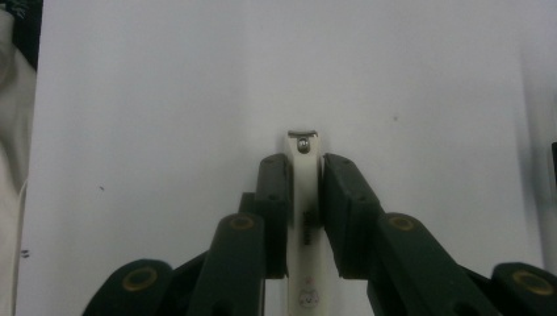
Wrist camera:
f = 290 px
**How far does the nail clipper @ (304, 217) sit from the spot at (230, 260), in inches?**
1.4 in

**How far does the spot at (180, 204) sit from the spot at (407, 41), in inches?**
4.5 in

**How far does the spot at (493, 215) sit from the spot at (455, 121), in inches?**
1.6 in

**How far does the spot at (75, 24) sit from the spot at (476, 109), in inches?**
6.6 in

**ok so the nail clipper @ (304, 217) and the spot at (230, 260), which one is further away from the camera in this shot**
the nail clipper @ (304, 217)

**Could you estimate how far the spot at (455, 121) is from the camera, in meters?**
0.117 m

